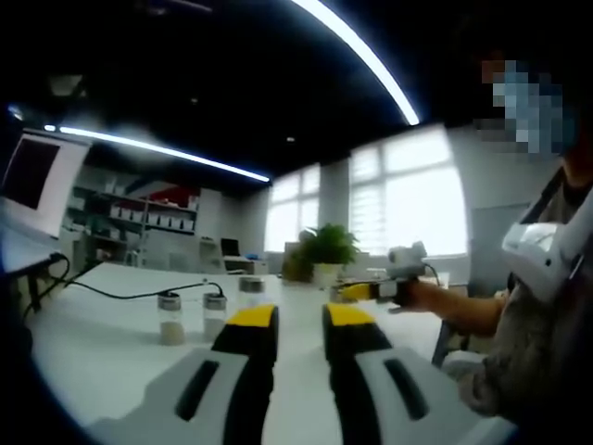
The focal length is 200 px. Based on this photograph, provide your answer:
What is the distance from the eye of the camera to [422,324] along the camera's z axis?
37.5cm

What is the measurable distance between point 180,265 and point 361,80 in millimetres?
2736

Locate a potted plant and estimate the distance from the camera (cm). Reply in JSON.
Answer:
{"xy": [326, 251], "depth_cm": 109.6}

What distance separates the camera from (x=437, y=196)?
6.469 ft

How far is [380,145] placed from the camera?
2711 mm

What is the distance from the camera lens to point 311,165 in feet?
12.62

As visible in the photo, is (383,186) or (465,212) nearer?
(465,212)

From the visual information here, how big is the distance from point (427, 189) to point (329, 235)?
5.991ft

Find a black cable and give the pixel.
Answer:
[121,298]

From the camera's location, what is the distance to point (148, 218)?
12.282 ft

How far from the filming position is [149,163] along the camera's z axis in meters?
3.86

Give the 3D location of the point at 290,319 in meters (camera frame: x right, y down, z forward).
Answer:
(-0.027, 0.267, 0.475)

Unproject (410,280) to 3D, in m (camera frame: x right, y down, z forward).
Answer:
(0.213, 0.115, 0.316)

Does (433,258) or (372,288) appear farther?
(433,258)

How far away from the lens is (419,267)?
0.32 m

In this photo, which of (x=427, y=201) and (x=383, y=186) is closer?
(x=427, y=201)

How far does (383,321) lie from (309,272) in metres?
0.74

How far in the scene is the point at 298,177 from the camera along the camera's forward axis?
4086 mm

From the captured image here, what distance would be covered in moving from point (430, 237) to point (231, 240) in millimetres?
3265

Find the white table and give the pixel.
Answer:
(112,352)
